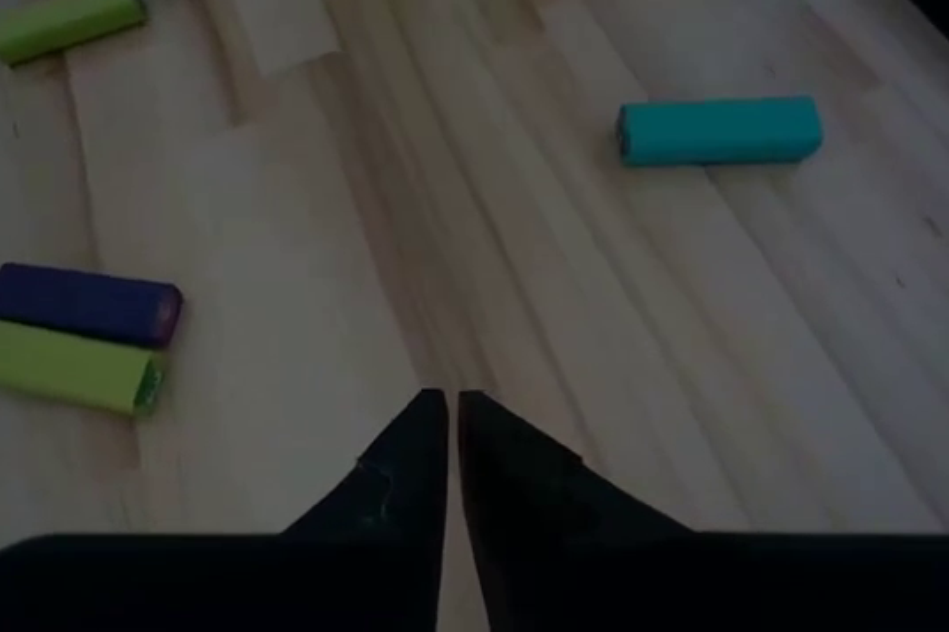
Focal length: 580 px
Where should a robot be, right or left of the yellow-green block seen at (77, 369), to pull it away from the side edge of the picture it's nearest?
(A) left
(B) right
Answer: B
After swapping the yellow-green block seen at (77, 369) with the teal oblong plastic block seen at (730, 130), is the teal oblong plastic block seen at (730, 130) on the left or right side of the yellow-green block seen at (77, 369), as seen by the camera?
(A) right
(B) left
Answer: B
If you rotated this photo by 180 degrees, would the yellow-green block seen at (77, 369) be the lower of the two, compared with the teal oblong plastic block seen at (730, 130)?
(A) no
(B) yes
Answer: A
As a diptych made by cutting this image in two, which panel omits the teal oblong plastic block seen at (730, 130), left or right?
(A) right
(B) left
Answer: B
